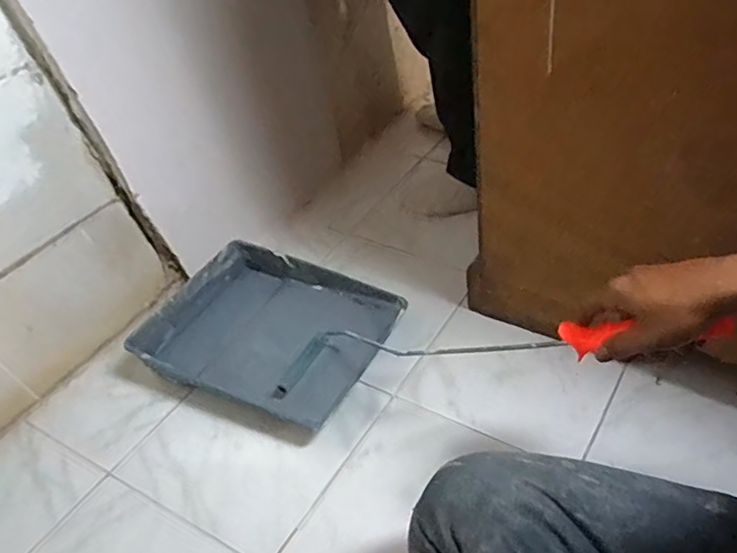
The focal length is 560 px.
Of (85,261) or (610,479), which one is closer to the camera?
(610,479)

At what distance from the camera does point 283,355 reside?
922 mm

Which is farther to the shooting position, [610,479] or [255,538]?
[255,538]

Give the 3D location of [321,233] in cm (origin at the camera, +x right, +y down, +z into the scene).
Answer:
(-8.7, -8.2, 121.7)

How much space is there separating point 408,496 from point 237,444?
0.919 ft

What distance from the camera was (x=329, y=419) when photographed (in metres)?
0.856

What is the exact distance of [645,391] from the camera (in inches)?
31.21

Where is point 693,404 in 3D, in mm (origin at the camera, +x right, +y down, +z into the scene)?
(487, 188, 760)

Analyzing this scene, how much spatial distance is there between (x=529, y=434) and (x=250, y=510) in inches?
16.18

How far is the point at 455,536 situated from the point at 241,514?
0.432 meters

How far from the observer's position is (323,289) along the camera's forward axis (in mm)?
1046

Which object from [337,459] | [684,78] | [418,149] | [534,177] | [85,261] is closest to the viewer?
[684,78]

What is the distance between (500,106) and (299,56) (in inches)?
28.88

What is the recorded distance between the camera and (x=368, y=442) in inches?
31.80

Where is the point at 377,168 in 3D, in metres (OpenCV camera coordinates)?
(0.034, -0.249, 1.409)

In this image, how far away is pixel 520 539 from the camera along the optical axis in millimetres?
416

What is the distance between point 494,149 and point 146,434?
66.7 cm

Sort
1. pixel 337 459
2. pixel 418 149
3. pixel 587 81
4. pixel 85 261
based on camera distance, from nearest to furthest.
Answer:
pixel 587 81, pixel 337 459, pixel 85 261, pixel 418 149

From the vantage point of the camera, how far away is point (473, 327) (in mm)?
958

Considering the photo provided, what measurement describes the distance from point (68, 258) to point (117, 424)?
0.902 ft

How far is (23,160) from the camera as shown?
2.955 feet

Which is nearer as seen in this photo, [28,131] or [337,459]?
[337,459]

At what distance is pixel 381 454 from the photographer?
78.7 centimetres
